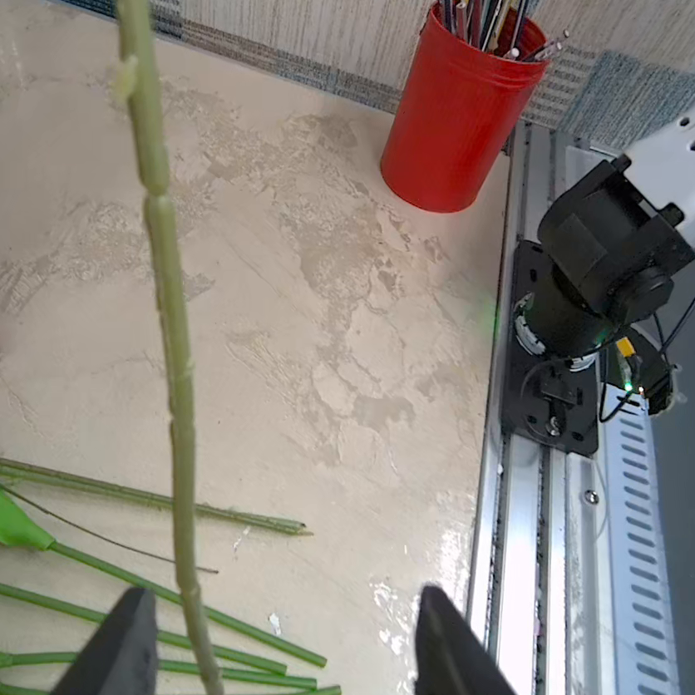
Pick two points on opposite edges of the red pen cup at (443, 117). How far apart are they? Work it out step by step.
True size ≈ 15.0 cm
Edge pixels: (400, 198), (480, 52)
Size in pixels = sqrt((480 - 400)^2 + (198 - 52)^2) = 166 px
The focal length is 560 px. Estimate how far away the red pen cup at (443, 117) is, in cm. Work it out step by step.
Distance from the camera = focal length * true size / size in pixels = 560 * 15.0 / 166 = 50.6 cm
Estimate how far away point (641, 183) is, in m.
0.36
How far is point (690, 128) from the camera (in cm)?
35.0
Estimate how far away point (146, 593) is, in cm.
8.8
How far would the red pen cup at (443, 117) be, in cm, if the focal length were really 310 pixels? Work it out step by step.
Distance from the camera = focal length * true size / size in pixels = 310 * 15.0 / 166 = 28.0 cm
